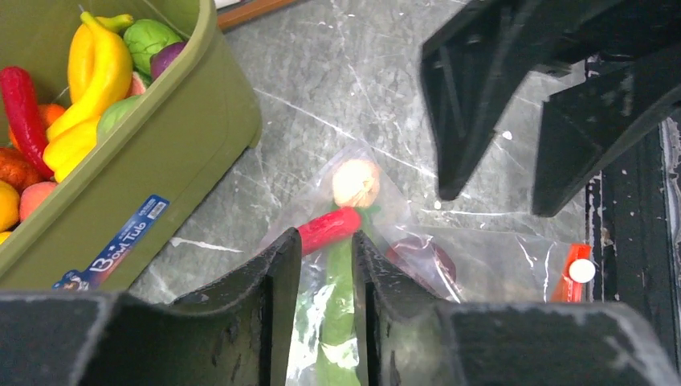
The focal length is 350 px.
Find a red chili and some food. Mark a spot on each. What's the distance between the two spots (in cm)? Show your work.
Red chili: at (334, 227), depth ≈ 29.9 cm
Food: at (149, 35), depth ≈ 40.5 cm
Difference across the image ≈ 30.8 cm
Depth difference = 40.5 - 29.9 = 10.6 cm
Distance = sqrt(difference across the image^2 + depth difference^2) = sqrt(30.8^2 + 10.6^2) = 32.6 cm
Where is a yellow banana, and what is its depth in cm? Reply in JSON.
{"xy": [81, 51], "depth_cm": 40.1}
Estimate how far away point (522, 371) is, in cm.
3.0
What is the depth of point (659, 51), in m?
0.16
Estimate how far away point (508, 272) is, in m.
0.32
